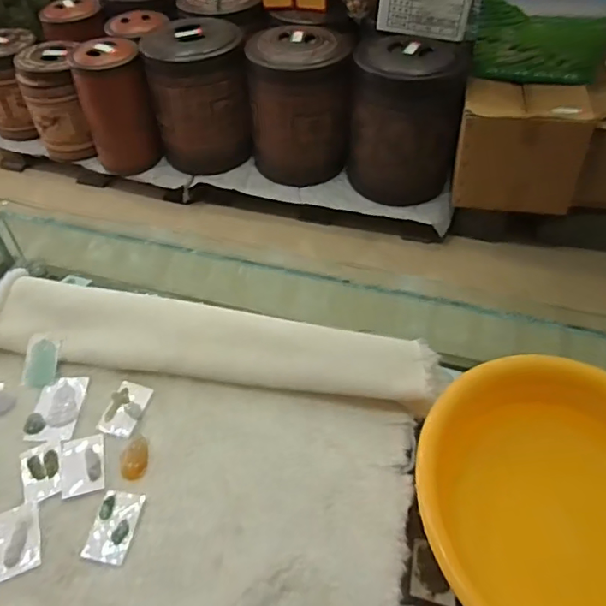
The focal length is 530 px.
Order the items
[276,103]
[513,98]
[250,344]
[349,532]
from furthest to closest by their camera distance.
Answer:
[276,103], [513,98], [250,344], [349,532]

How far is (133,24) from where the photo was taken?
6.328 ft

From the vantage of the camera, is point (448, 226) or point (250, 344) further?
point (448, 226)

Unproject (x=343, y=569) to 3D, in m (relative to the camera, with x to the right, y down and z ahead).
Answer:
(0.040, 0.250, 0.575)

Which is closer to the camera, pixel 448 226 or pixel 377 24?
pixel 377 24

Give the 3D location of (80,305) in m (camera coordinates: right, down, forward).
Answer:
(-0.299, -0.005, 0.725)

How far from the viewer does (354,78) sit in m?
1.651

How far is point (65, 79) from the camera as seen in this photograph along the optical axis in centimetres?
188.6

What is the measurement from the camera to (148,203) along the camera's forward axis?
229.1 centimetres

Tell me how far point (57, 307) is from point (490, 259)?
177.6 cm

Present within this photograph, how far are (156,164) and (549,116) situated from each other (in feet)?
5.181

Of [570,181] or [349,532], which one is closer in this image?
[349,532]

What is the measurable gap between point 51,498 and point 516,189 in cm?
167.8

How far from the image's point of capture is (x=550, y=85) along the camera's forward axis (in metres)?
1.666

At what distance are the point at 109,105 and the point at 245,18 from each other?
0.712 metres

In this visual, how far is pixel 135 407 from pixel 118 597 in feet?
0.619

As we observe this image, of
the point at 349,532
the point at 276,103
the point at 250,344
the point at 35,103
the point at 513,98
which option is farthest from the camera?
the point at 35,103

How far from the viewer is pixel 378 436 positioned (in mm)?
654

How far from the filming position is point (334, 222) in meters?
2.110

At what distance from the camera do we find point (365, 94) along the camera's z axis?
1.654m

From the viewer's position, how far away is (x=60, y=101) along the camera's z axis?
196.3cm

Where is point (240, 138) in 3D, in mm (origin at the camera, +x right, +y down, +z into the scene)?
(-256, -684, 2073)

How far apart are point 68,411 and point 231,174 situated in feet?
5.502
